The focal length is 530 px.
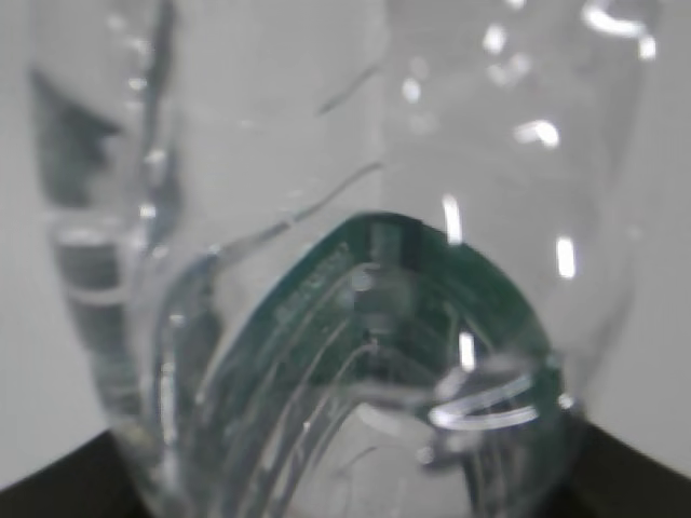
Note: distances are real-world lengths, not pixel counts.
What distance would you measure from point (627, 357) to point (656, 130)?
13.7 cm

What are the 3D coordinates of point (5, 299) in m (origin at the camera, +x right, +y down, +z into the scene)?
(-0.225, 0.039, 0.351)

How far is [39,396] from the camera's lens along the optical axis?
394 millimetres

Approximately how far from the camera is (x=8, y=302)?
0.352 metres

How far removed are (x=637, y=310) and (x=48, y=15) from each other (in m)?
0.400

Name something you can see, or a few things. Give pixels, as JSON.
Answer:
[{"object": "bottle", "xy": [356, 215]}]

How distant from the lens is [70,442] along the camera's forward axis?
432 mm

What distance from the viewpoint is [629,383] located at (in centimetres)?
30.4

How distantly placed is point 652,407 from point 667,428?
0.013 meters

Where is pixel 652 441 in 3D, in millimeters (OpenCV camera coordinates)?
(169, 113, 297)

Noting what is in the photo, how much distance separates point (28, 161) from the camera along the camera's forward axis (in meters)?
0.348

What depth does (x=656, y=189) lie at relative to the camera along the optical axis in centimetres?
31.5

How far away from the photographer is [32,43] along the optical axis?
332mm

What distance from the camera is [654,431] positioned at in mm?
297

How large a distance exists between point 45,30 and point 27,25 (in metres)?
0.011
